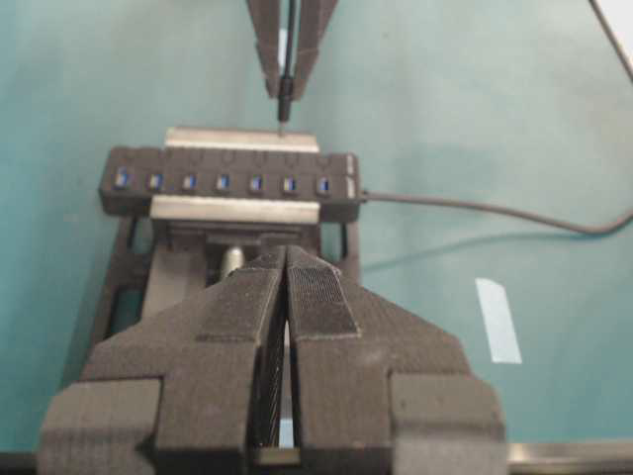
> Straight-line distance, pixel 419,305 to pixel 419,70, in meters?
About 0.240 m, straight-line.
> Farther one, pixel 419,70 or pixel 87,222?
Pixel 419,70 is the more distant one.
> Give the depth of pixel 410,268 relative to the camera. I need it in meters.
Depth: 0.398 m.
> Give me the range from the camera to pixel 419,305. I need it in meters.
Somewhere near 0.381 m.
> Pixel 128,94 — depth, in meters?
Close to 0.492 m.
